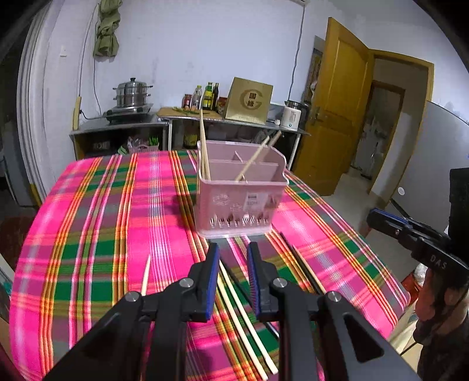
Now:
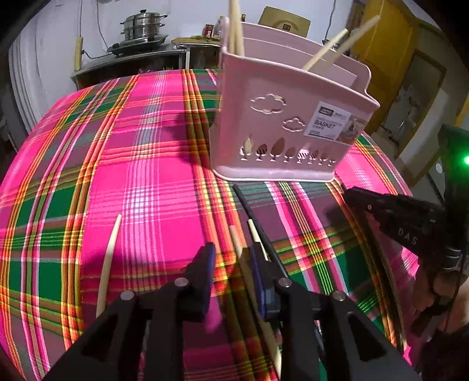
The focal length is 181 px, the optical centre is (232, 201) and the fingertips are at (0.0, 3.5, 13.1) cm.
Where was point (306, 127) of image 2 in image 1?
[243, 206]
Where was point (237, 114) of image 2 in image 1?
[207, 206]
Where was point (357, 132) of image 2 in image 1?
[277, 202]
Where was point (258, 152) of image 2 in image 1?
[220, 221]
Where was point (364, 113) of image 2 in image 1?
[278, 191]
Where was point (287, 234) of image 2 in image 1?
[240, 268]
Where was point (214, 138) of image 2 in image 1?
[196, 214]
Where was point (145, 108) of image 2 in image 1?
[149, 189]
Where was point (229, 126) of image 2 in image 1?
[204, 211]
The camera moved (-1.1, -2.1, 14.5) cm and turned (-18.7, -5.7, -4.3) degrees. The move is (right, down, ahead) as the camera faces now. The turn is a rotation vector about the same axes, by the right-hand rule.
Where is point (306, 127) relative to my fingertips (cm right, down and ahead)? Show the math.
In image 1: (243, 206)
Lens distortion: too large to triangulate
Depth by eye: about 12.9 cm
Right of the camera: about 6.1 cm
Down from the camera: about -6.0 cm
From the fingertips = (right, down, depth) - fingertips = (6.1, -6.0, 12.9) - (0.0, 3.5, 13.1) = (6.1, -9.5, -0.2) cm
Between the fingers? no
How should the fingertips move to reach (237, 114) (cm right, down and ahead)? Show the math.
In image 1: (207, 206)
Lens distortion: too large to triangulate
Depth by eye: about 11.7 cm
Right of the camera: about 0.4 cm
Down from the camera: about -6.1 cm
From the fingertips = (right, down, depth) - fingertips = (0.4, -6.1, 11.7) - (0.0, 3.5, 13.1) = (0.4, -9.6, -1.4) cm
Between the fingers? no
